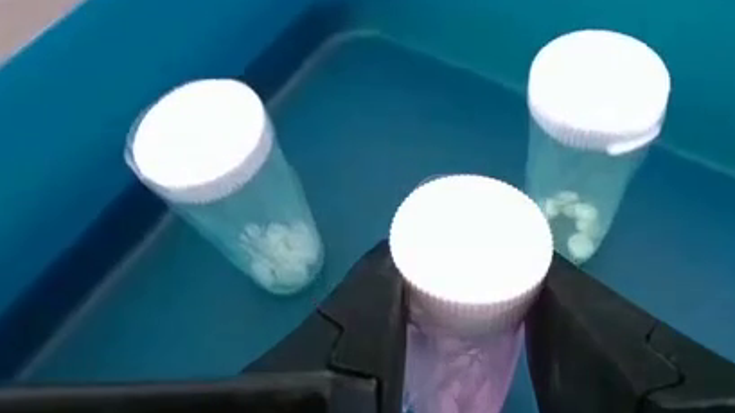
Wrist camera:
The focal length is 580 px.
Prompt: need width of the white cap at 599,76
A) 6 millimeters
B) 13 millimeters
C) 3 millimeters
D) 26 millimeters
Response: D

